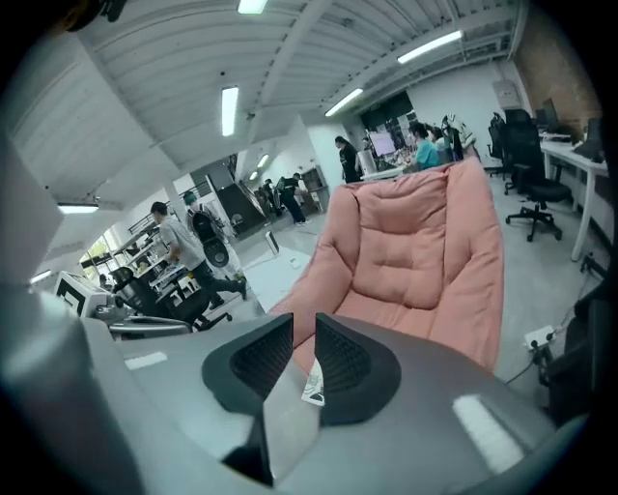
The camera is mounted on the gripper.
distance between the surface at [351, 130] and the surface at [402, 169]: 349.4 cm.
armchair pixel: [415, 241]
